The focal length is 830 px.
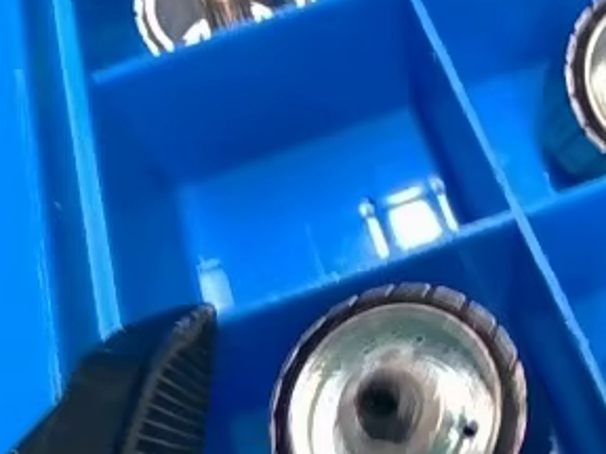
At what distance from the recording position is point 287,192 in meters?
0.170

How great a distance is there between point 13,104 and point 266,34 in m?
0.045

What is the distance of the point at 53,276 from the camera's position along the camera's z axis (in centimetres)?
11.5

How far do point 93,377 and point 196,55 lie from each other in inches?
3.16

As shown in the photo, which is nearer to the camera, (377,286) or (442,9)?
(377,286)

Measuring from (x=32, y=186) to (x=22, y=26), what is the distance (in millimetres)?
33

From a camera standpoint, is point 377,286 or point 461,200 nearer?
point 377,286

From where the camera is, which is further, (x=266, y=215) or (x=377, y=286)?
(x=266, y=215)

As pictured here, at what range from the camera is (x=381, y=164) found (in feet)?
0.552

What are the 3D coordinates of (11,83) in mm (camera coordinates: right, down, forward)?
(-46, -23, 132)

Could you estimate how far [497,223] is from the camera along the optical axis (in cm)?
12.0

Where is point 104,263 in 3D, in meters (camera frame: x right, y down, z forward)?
(-0.029, 0.005, 0.124)

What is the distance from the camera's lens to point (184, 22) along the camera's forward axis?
0.556 ft

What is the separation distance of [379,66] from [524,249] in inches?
2.18

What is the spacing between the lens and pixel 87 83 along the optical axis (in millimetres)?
143

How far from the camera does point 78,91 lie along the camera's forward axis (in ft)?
0.460

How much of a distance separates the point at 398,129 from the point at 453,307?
0.192 feet

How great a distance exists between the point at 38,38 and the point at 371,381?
0.080 m

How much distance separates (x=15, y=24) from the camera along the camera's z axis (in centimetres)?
13.8

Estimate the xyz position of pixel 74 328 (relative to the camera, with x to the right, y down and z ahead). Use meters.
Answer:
(-0.031, 0.014, 0.115)

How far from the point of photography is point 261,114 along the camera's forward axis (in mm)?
163
